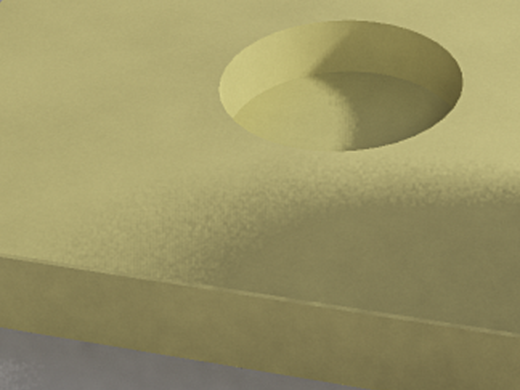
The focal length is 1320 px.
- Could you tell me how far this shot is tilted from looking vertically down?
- 53°
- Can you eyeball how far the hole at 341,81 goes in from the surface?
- 1.4 cm
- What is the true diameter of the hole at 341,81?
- 5.4 cm
